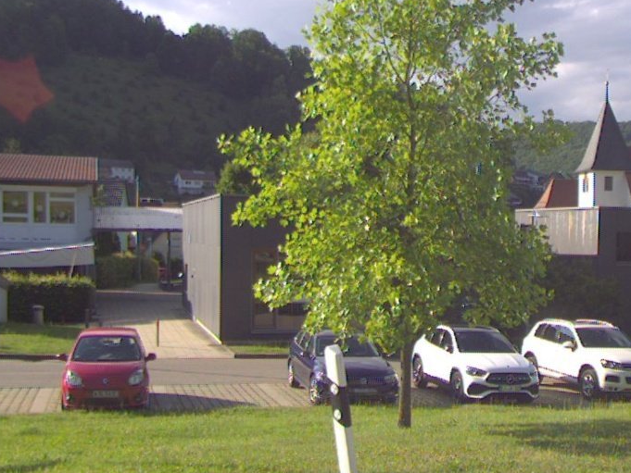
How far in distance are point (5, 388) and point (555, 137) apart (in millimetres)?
13074

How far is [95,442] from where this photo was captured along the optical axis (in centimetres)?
1103

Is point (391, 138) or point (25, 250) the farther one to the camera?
point (25, 250)

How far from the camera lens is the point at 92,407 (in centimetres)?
1715

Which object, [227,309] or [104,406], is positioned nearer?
[104,406]

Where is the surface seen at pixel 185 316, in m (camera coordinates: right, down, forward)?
(-5.32, 3.21, 38.58)

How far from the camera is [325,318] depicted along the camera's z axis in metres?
11.2

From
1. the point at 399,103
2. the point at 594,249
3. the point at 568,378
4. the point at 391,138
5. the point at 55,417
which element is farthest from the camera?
the point at 594,249

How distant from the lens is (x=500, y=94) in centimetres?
1250

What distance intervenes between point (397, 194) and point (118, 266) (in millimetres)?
68278

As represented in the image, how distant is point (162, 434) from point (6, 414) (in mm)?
5213

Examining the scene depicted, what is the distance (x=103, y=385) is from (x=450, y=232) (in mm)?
8321

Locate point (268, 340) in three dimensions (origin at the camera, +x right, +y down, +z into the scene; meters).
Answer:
(-1.52, 3.28, 30.20)

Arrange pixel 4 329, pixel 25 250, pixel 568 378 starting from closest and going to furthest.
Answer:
pixel 568 378 → pixel 4 329 → pixel 25 250

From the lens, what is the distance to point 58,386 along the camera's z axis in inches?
699

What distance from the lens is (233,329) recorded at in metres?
31.7

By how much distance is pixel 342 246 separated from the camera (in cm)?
1268

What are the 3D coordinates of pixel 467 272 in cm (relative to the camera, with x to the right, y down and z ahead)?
(197, 45, 1161)

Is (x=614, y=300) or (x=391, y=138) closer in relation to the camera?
(x=391, y=138)

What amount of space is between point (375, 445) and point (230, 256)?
22443 mm

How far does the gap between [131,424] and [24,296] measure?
28.0 m

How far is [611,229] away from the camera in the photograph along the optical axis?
115ft

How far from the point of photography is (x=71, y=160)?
175 feet
